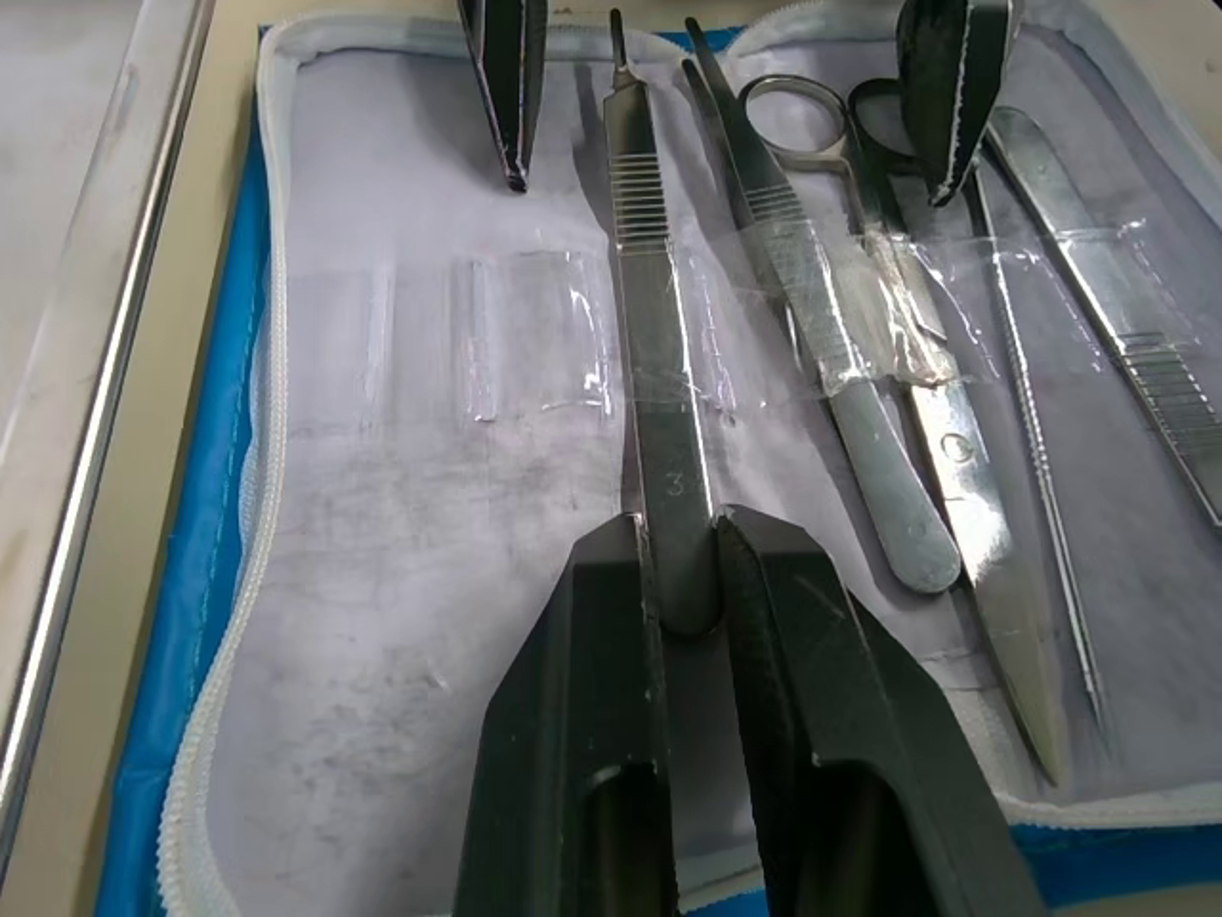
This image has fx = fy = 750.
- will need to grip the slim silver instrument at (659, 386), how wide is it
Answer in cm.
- 1.0 centimetres.
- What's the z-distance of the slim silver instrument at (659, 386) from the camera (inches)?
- 4.6 inches.
